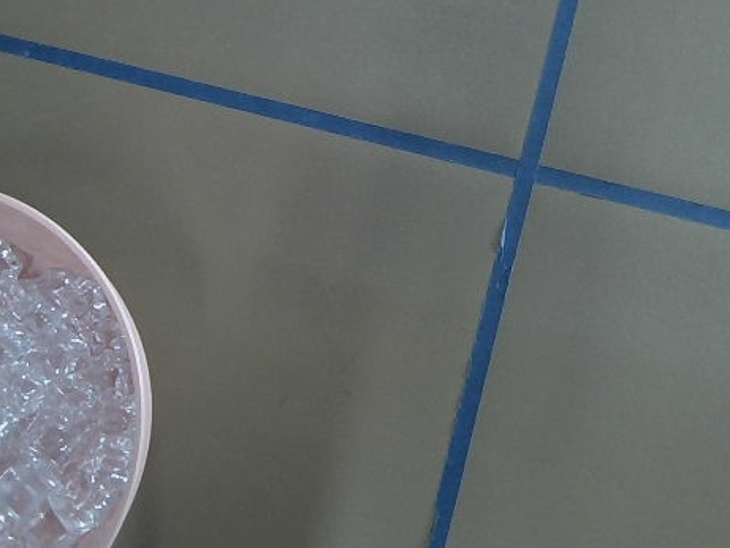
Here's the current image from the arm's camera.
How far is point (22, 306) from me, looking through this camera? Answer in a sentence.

From where the picture was taken, point (22, 306) is about 35.2 cm away.

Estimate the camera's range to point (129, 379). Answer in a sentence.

The camera depth at point (129, 379) is 35.6 cm.

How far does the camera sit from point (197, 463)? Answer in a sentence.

Point (197, 463) sits 38.0 cm from the camera.

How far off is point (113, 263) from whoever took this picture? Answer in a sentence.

Relative to the camera, point (113, 263) sits at a depth of 39.2 cm.

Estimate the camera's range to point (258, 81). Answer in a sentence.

In this image, the depth of point (258, 81) is roughly 40.6 cm.

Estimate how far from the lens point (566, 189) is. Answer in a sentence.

In camera coordinates, point (566, 189) has a depth of 39.8 cm.

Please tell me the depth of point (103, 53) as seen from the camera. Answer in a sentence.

Point (103, 53) lies at roughly 40.8 cm from the camera.

